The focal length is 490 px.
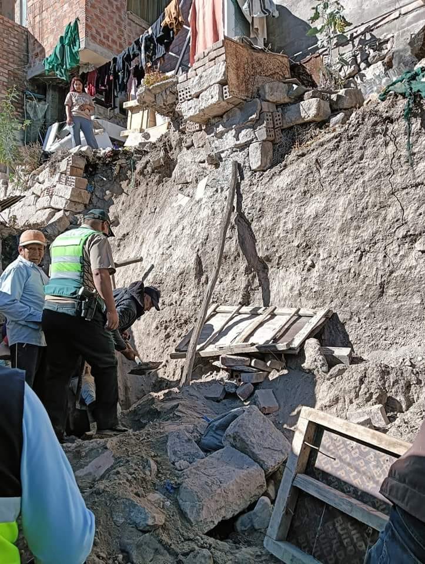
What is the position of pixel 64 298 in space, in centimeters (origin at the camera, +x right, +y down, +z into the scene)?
(-114, 12, 379)

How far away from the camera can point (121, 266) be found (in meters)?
7.64

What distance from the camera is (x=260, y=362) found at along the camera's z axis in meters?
5.02

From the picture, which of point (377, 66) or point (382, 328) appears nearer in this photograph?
point (382, 328)

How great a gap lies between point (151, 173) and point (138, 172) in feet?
1.16

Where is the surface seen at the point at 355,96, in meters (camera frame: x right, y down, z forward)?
(1.72, -2.25, 5.96)

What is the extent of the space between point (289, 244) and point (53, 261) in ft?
9.46

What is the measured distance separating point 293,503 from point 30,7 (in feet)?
53.7

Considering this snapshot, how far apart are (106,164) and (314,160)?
4.76 m

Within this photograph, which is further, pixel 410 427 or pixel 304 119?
pixel 304 119

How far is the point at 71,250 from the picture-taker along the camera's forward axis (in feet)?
12.8

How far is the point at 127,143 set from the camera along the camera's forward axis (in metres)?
12.1

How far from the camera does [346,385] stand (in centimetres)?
446

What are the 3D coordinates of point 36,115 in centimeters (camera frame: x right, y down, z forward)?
(-506, -480, 1420)

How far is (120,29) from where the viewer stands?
46.3 feet

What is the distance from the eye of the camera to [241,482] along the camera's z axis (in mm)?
2998

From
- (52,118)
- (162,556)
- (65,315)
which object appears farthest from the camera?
(52,118)

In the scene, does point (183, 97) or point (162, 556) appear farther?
point (183, 97)

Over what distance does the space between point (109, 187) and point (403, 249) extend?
5859mm

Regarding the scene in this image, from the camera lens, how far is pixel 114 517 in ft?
8.68

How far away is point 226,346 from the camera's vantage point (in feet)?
17.2

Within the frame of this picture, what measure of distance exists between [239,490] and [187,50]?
10861 mm

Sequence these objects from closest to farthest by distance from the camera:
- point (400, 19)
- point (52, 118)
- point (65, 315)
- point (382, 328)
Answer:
1. point (65, 315)
2. point (382, 328)
3. point (400, 19)
4. point (52, 118)
